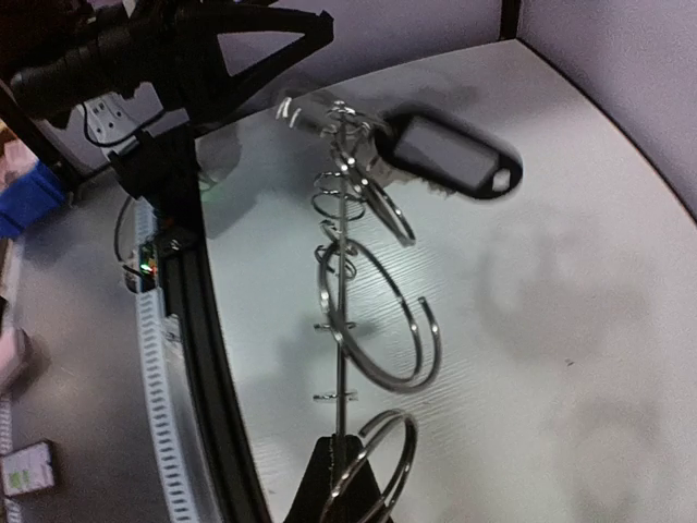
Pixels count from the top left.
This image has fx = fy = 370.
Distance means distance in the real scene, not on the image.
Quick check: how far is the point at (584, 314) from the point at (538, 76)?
Roughly 18.3 inches in a straight line.

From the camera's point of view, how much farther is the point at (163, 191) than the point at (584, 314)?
Looks like 4.5 inches.

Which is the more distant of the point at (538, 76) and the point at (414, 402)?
Probably the point at (538, 76).

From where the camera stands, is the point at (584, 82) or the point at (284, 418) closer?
The point at (284, 418), by the look of it.

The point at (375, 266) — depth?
Its depth is about 17.8 inches.

